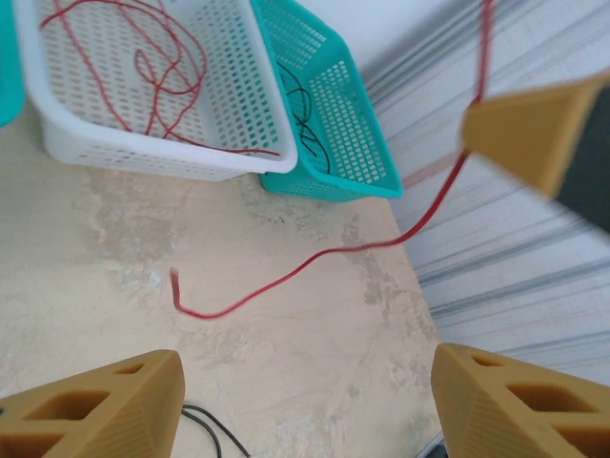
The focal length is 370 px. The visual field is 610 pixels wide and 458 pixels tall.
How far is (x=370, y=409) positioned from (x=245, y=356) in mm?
222

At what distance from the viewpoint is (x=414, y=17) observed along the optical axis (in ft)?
2.725

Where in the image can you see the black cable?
(223, 427)

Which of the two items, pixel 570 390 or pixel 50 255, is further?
pixel 50 255

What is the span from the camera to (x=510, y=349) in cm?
72.4

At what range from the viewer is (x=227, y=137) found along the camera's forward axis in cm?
47.7

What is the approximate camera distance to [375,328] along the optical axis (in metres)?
0.596

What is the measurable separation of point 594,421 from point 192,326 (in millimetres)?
354

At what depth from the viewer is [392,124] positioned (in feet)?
2.966

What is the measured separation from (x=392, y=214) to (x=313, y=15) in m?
0.420

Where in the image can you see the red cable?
(315, 256)

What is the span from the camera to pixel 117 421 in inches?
2.53

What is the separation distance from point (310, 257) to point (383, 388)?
0.738 ft

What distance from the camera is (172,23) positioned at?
20.45 inches

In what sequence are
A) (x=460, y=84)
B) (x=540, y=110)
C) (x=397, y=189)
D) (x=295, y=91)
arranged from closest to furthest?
(x=540, y=110) → (x=397, y=189) → (x=295, y=91) → (x=460, y=84)

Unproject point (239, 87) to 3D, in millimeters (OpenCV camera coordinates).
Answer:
(-79, -179, 477)

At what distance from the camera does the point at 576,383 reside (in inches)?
2.73

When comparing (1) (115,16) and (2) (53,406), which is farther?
(1) (115,16)

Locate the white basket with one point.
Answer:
(144, 157)

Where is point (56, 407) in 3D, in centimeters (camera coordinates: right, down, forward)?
(-4.7, 3.5, 7.0)
